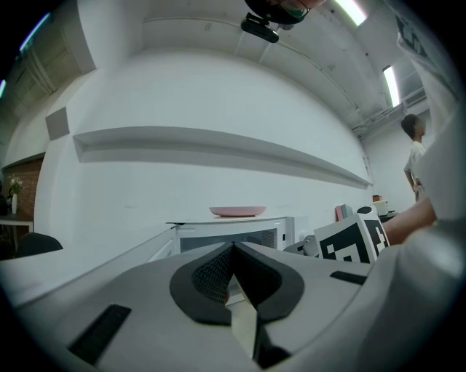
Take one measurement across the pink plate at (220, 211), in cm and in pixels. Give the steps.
True span ≈ 19.7 cm
Edges: (211, 211), (263, 211)
Span in pixels = 263 - 211 = 52 px
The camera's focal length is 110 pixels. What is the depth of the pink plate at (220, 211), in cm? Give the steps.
Depth = focal length · true span / span in pixels = 110 · 19.7 / 52 = 41.7 cm
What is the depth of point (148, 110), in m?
0.49
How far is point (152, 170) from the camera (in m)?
0.60
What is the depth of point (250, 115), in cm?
70.3
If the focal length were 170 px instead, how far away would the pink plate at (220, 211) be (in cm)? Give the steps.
Depth = focal length · true span / span in pixels = 170 · 19.7 / 52 = 64.4 cm
